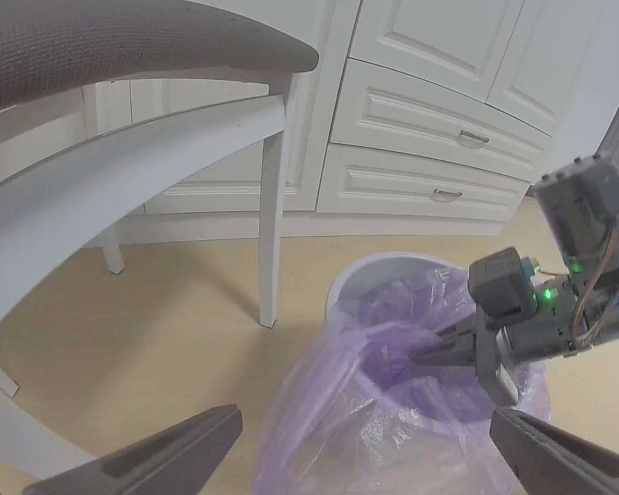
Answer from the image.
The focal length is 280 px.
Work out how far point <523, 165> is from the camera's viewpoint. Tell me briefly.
The distance between the lens and point <523, 165> is 74 centimetres.

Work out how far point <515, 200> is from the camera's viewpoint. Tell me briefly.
The distance between the lens and point <515, 200> is 84 centimetres.

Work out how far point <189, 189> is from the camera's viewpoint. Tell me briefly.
The distance between the lens and point <189, 189> is 60 centimetres.

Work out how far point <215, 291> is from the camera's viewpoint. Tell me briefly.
The distance between the lens and point <215, 291> is 56 centimetres.

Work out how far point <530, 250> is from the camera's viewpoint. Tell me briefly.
The distance between the lens and point <530, 250> is 92 centimetres.

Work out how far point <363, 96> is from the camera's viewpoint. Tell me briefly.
The distance between the lens and point <363, 96> is 54 centimetres.

